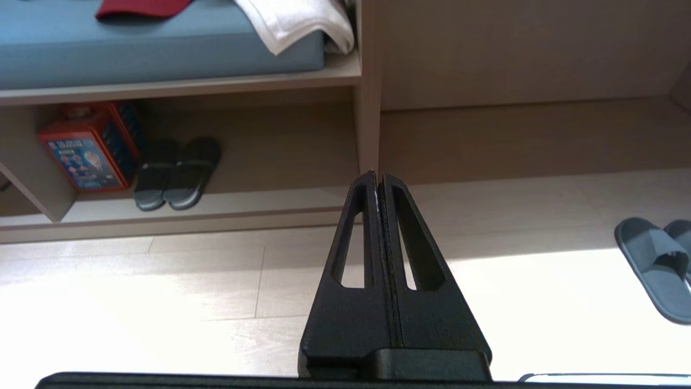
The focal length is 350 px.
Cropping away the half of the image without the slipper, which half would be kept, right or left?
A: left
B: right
A
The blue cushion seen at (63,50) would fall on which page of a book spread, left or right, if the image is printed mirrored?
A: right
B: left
A
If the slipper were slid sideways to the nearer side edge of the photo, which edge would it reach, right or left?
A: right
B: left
B
